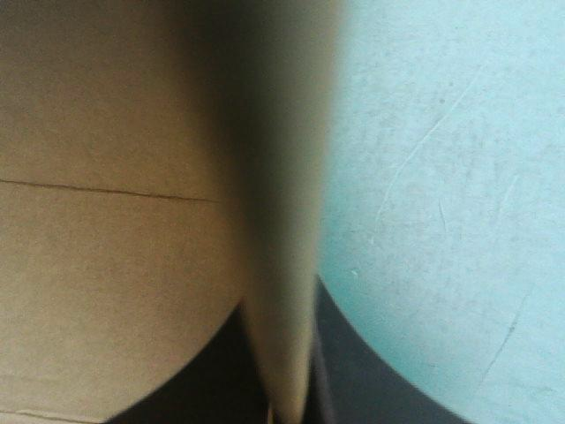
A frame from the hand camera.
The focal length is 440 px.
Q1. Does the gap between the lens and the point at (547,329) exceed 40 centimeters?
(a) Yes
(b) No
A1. b

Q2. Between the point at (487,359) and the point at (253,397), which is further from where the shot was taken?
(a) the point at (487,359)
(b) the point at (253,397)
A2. a

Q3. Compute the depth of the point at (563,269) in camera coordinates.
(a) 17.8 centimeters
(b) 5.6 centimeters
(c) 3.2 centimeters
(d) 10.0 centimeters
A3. a

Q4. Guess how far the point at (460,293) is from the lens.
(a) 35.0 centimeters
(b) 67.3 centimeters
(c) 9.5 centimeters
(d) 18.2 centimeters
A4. d

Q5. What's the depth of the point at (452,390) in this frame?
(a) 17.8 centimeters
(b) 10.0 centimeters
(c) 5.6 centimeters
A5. a

